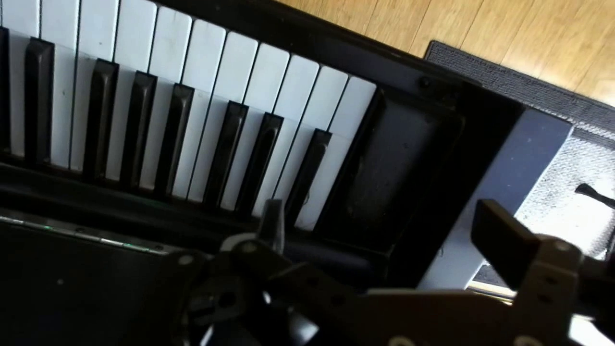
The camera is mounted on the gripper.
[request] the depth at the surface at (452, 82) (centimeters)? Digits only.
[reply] 29.8
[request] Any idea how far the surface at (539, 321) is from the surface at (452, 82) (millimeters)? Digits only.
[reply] 259
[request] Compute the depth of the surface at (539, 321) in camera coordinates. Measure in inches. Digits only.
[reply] 2.9
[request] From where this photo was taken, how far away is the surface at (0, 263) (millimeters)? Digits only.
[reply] 221
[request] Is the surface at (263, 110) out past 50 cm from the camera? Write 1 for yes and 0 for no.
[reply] 0
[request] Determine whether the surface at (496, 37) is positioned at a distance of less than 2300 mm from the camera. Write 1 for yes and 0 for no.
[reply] 1
